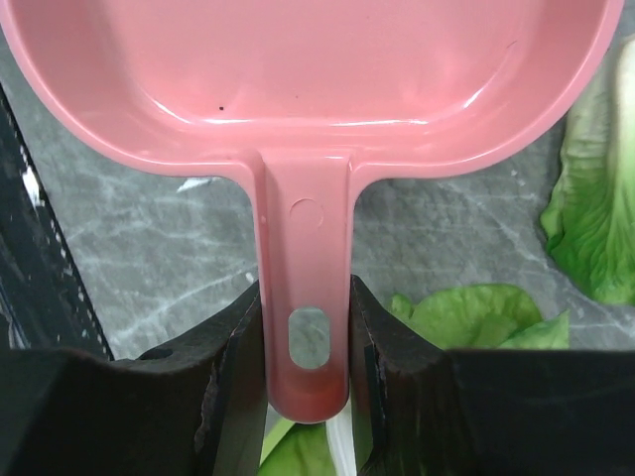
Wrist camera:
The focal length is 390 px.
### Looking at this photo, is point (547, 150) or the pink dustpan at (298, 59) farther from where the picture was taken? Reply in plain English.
Farther: point (547, 150)

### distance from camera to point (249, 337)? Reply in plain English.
Roughly 0.093 m.

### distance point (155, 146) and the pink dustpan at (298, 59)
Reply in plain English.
0.047 m

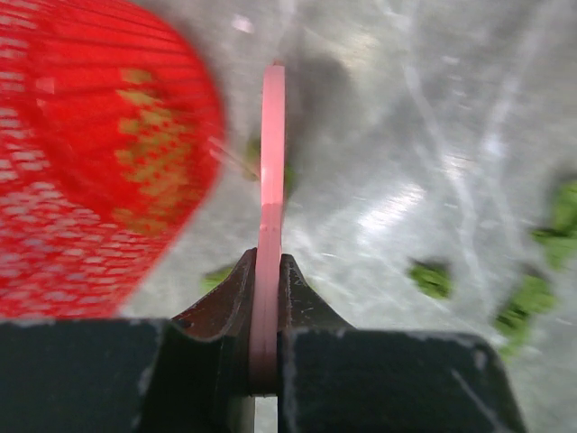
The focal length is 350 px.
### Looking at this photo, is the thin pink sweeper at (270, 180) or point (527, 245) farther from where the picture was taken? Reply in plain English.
Farther: point (527, 245)

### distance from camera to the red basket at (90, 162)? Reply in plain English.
Roughly 0.316 m.

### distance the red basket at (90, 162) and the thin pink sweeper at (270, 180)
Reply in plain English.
0.246 m

